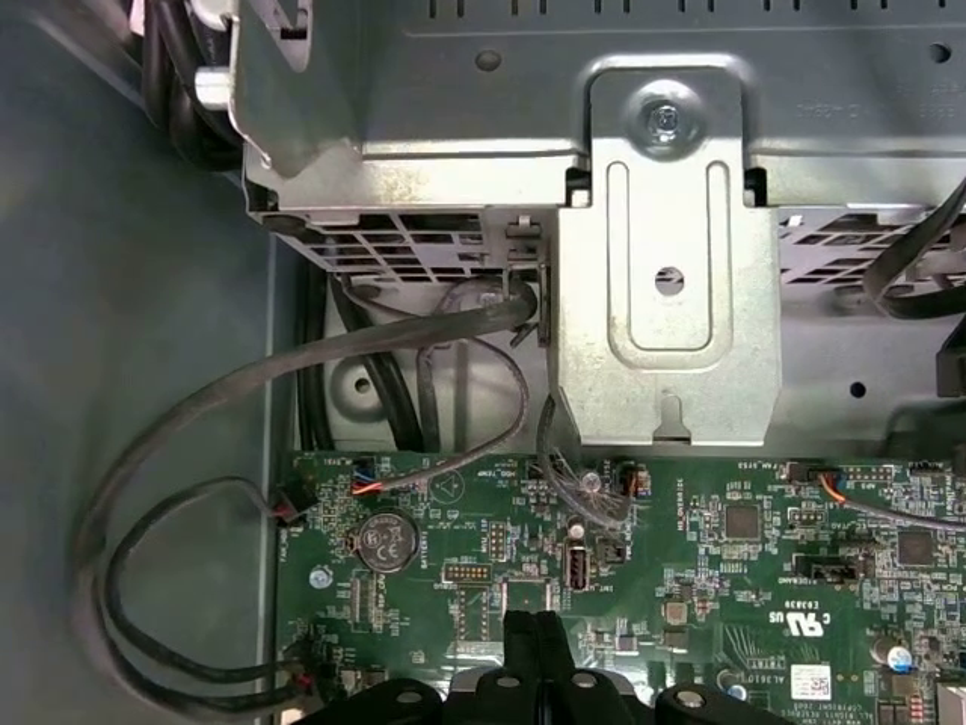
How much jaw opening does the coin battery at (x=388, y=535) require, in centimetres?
2.2

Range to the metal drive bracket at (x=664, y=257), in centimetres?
13.0

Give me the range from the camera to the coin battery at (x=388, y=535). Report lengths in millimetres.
204

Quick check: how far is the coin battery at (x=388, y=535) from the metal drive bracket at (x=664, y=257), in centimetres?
13.1

